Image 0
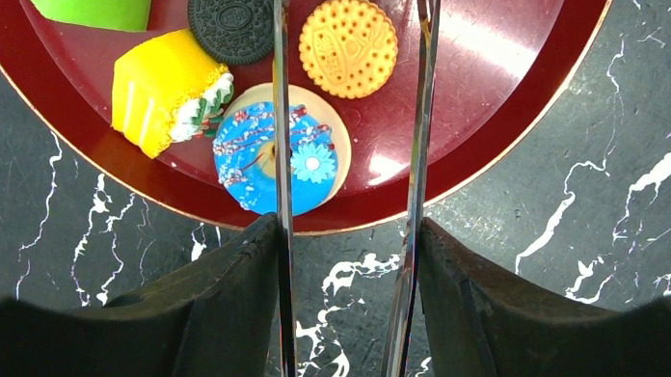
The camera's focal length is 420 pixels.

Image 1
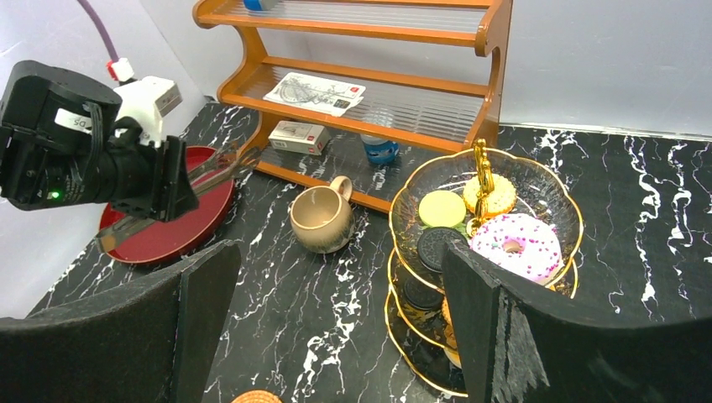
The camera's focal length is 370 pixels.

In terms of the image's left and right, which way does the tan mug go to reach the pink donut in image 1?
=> right
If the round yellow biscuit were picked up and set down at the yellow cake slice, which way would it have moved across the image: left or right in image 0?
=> left
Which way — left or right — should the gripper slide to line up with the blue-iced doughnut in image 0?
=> left
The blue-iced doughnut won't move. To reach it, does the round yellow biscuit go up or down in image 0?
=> down
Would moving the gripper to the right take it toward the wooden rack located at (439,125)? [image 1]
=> yep
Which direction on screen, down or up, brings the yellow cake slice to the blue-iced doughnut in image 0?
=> down
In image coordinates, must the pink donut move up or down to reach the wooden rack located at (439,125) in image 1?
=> up
